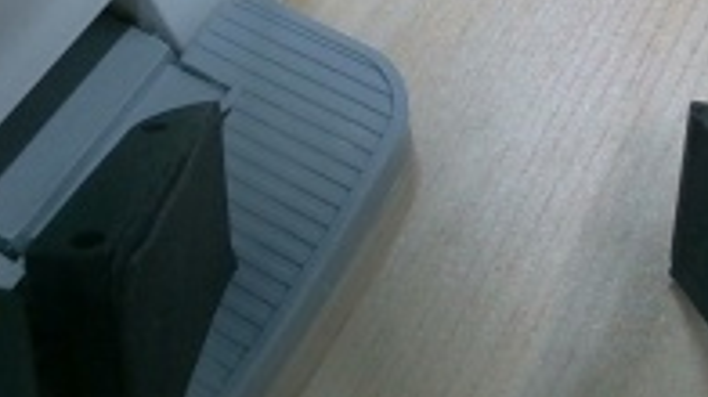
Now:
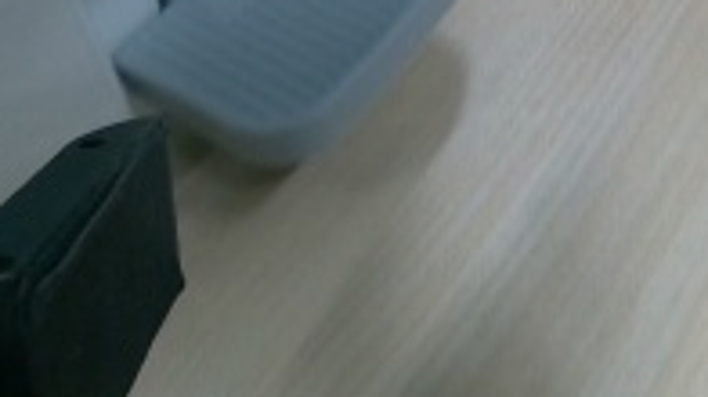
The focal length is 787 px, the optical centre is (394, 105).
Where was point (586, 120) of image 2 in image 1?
[588, 275]
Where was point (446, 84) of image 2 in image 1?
[386, 241]
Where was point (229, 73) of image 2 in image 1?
hidden
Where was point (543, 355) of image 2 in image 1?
out of view
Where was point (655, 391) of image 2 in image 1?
out of view
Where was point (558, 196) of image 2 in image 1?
out of view
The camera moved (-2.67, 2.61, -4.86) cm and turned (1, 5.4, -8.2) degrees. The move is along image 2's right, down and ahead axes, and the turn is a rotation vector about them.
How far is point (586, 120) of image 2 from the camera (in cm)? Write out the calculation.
Same point in image 1: (588, 275)
Lens distortion: small
With the camera's turn undone = (588, 275) rotated by (-1, -5.4, 8.2) degrees = (485, 307)
Disparity in y = 307 - 120 = 187 px
Pixels from centre = 307 - 105 = 202 px
Depth = (focal length · move down - pixels from centre · move ahead) / disparity = (787 · 2.61 - 202 · (-4.86)) / 187 = (2054.07 - (-981.72)) / 187 = 3035.79 / 187 = 16.2 cm
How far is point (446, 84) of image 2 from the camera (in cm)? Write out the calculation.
Same point in image 1: (386, 241)
Lens distortion: small
With the camera's turn undone = (386, 241) rotated by (-1, -5.4, 8.2) degrees = (291, 248)
Disparity in y = 248 - 84 = 164 px
Pixels from centre = 248 - 105 = 143 px
Depth = (focal length · move down - pixels from centre · move ahead) / disparity = (787 · 2.61 - 143 · (-4.86)) / 164 = (2054.07 - (-694.98)) / 164 = 2749.05 / 164 = 16.8 cm
